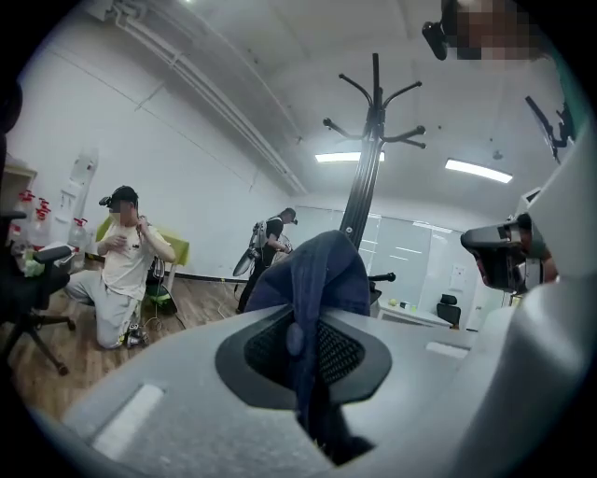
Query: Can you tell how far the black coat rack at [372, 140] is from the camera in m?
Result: 0.28 m.
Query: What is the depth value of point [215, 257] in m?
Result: 2.54 m.
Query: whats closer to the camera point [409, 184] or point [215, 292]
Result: Point [215, 292].
